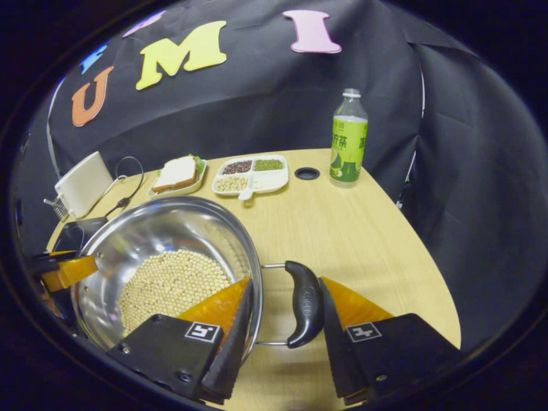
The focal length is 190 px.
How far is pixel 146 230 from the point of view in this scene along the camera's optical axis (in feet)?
0.778

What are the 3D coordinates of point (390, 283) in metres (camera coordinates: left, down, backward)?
(-0.144, 0.111, -0.175)

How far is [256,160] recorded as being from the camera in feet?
1.493

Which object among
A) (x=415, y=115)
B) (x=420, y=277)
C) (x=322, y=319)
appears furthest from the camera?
(x=415, y=115)

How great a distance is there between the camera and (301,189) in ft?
1.167

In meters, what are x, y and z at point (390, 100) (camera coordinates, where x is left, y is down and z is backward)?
(-0.426, -0.454, -0.470)

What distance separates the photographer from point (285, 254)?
0.237 meters

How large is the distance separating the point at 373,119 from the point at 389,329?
0.719m

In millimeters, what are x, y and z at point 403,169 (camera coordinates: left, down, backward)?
(-585, -189, -665)

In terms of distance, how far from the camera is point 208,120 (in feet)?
1.793

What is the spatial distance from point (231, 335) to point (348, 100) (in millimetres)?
364

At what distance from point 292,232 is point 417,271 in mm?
198

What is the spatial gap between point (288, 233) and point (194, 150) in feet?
1.795

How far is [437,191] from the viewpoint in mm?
483

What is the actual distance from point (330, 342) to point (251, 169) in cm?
39.8

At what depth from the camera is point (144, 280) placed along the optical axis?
19.6 cm

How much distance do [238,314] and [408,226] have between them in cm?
28.8

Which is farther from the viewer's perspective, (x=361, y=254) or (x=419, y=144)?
(x=419, y=144)

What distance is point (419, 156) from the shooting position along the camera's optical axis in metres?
0.549

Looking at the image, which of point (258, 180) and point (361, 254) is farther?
point (258, 180)

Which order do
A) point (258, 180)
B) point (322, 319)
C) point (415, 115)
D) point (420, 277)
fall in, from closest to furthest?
point (322, 319)
point (420, 277)
point (258, 180)
point (415, 115)

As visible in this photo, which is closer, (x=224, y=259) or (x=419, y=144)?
(x=224, y=259)

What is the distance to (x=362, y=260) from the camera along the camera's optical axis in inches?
8.34
